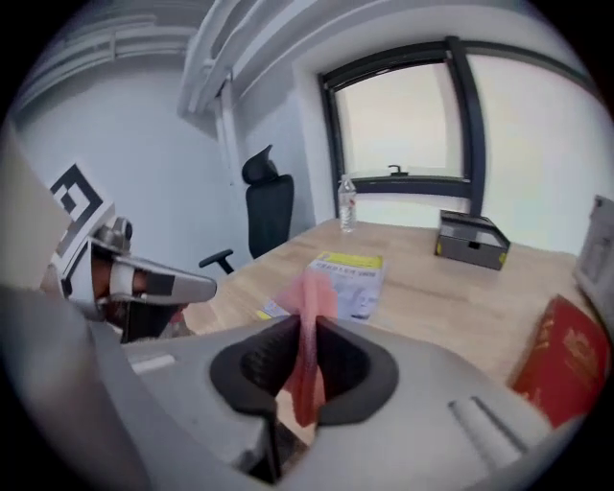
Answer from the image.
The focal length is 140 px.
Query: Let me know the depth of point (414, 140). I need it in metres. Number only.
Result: 0.644
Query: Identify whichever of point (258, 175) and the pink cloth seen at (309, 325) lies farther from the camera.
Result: point (258, 175)
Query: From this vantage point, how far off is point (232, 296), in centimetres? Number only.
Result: 33.0
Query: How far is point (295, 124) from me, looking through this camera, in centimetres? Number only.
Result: 75.9
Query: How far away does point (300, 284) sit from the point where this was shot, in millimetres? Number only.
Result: 120
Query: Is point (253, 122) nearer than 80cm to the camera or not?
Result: No
